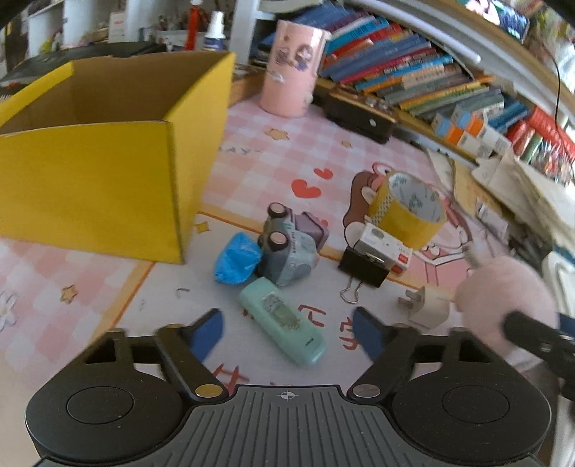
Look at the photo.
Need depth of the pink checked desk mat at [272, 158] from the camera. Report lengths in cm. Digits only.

32.0

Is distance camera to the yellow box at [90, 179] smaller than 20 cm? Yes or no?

yes

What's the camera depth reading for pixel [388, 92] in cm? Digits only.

50.4

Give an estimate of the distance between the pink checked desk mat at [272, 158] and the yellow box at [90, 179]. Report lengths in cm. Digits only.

22.9

